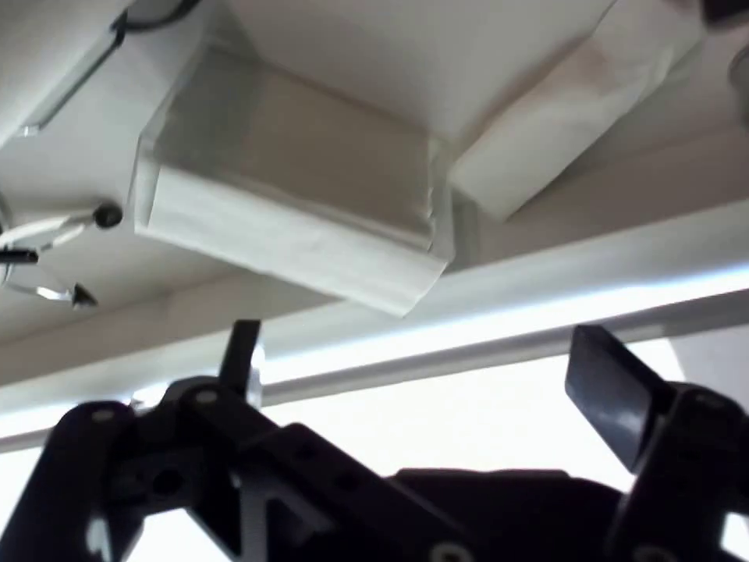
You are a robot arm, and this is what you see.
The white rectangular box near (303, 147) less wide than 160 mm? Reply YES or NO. NO.
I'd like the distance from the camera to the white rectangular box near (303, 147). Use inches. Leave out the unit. 19.0
